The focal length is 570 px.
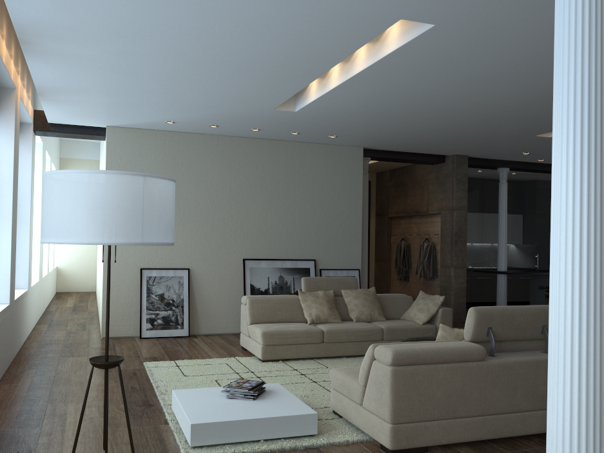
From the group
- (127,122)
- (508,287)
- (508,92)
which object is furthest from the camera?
(508,287)

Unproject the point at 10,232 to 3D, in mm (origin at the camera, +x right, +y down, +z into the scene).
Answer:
(-3128, 62, 6078)

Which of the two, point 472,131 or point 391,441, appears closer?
point 391,441

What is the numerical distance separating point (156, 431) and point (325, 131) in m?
5.16

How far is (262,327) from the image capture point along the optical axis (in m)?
6.74

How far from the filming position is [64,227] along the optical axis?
2.80 metres

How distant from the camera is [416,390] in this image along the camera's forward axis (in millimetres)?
3784

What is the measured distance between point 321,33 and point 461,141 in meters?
4.97

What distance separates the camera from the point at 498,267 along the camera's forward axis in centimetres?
1094

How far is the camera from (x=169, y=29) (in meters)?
4.35

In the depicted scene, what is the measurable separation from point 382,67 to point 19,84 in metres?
4.09

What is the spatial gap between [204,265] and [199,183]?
1.22 m

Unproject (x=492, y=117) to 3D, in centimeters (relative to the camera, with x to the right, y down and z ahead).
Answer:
(237, -135, 716)

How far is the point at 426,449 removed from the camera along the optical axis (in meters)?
3.83

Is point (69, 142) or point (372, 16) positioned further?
point (69, 142)

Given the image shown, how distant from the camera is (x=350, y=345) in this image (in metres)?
6.87

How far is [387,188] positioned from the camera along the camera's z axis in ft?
40.3

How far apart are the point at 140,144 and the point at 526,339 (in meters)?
5.91

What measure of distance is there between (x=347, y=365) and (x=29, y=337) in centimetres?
456

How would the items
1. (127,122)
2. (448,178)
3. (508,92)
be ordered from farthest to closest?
(448,178) > (127,122) > (508,92)

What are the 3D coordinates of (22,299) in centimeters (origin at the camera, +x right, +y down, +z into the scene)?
(-354, 92, 717)

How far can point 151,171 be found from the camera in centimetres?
824
